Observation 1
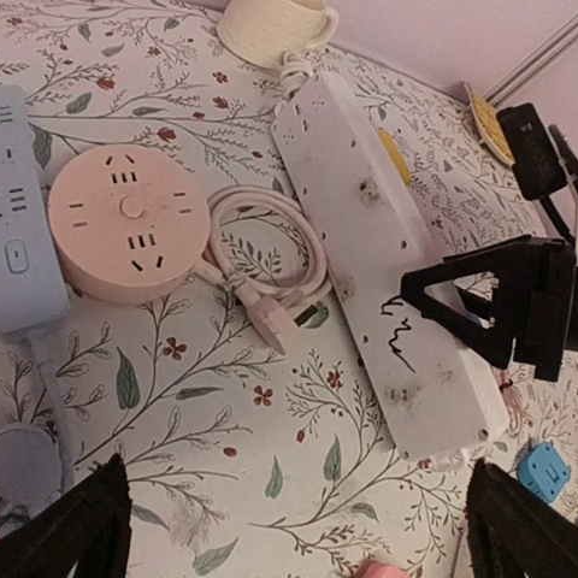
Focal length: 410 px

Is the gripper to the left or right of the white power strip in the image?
left
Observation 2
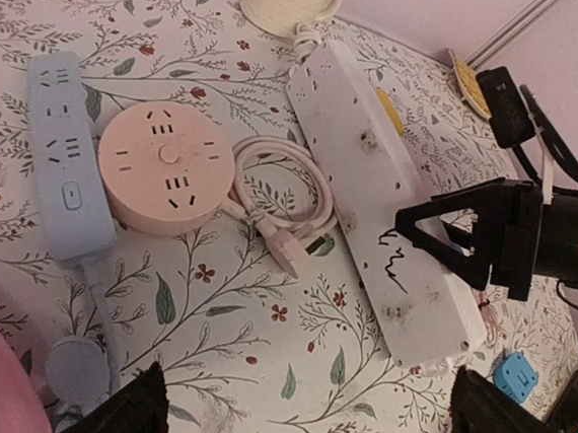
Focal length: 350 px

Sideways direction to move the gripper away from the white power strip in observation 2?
left
